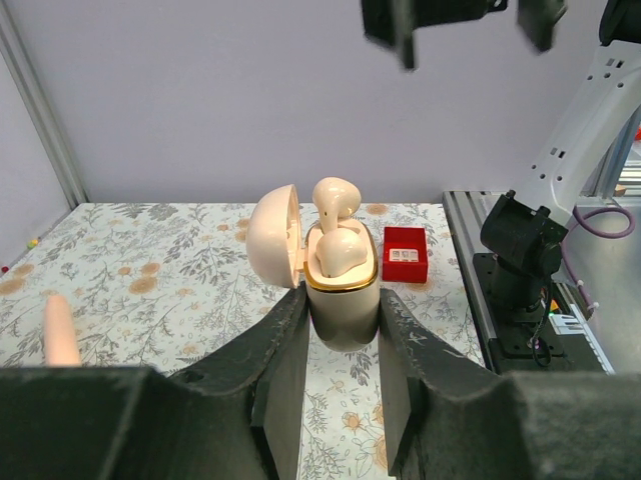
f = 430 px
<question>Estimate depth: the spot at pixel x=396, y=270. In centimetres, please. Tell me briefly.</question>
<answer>61.2 centimeters or so.</answer>
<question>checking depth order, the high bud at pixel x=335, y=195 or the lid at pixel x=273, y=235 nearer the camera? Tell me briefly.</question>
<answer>The lid is nearer.</answer>
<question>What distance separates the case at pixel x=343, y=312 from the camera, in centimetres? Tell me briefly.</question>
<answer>About 12.6 centimeters from the camera.</answer>
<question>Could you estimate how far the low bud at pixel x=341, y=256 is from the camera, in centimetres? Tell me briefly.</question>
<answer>Maybe 12.5 centimeters.</answer>
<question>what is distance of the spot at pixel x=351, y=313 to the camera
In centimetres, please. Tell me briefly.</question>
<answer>The spot at pixel x=351, y=313 sits about 12.6 centimeters away.</answer>
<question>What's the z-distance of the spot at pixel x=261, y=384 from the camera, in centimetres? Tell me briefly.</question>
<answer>7.2 centimeters, roughly.</answer>
